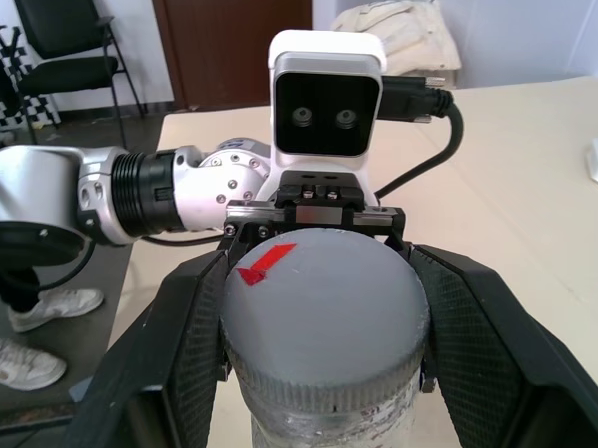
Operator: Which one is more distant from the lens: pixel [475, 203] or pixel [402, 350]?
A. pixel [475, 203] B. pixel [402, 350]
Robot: A
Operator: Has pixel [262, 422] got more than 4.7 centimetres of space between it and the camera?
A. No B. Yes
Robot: B
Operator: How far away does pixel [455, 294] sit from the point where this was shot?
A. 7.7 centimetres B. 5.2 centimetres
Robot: A
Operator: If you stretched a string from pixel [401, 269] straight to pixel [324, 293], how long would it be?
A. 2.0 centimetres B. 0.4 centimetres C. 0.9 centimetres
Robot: A
